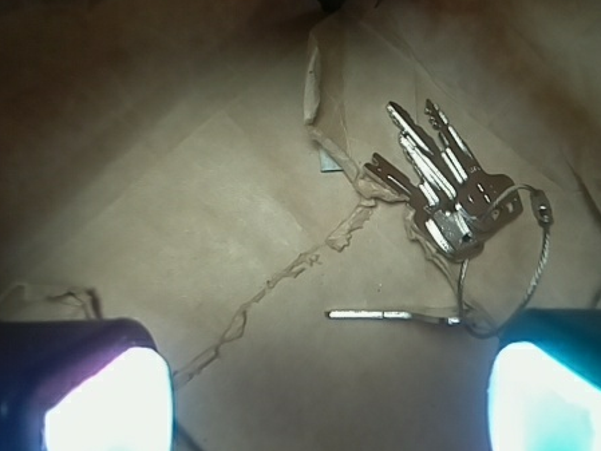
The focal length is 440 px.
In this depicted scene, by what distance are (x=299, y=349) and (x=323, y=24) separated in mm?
121

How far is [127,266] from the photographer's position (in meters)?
0.16

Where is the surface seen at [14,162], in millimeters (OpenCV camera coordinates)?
(-94, -20, 143)

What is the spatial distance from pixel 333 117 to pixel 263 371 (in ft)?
0.31

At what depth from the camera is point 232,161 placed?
167mm

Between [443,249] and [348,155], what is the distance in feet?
0.16

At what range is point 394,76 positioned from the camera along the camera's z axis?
0.17m

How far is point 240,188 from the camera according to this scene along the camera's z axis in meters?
0.17

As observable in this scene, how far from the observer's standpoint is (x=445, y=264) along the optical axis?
0.16 m

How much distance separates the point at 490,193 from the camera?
165mm

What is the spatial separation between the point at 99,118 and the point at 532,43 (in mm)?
156

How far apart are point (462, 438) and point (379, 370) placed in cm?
3.5

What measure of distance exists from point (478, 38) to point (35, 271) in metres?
0.18

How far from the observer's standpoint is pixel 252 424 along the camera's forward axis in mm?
146

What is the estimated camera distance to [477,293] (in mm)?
158

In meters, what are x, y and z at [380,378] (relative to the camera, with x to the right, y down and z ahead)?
(0.027, 0.052, 0.151)

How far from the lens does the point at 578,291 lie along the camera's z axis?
15.8 centimetres

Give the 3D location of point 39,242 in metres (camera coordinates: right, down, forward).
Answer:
(-0.092, 0.006, 0.155)
